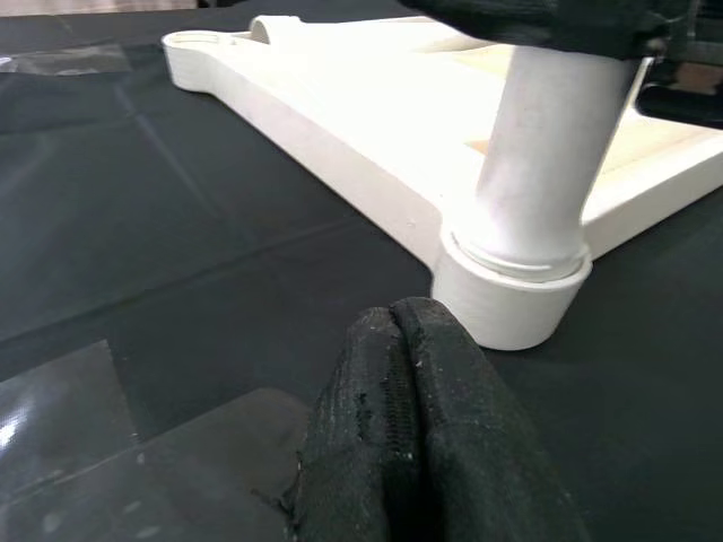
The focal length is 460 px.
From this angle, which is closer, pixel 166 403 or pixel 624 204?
pixel 166 403

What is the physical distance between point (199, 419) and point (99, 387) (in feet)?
0.128

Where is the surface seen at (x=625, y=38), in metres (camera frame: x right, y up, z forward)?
(0.059, 0.053, 0.105)

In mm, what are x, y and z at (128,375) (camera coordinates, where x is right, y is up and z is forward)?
(-85, -38, 163)

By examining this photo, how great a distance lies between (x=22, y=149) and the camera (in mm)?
286

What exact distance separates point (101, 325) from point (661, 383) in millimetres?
219

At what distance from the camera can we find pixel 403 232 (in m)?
0.220

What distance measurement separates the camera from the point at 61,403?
153 millimetres

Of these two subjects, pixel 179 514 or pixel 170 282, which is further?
pixel 170 282

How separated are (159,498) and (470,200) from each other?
0.141 meters

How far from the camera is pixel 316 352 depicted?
17.5 cm

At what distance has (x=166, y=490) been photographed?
0.434 feet

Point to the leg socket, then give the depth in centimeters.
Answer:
(510, 296), 15.7 centimeters

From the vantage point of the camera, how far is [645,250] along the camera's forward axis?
238mm

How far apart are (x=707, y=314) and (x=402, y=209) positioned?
145 millimetres

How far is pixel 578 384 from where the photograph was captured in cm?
17.1

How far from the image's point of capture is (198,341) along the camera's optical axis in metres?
0.177
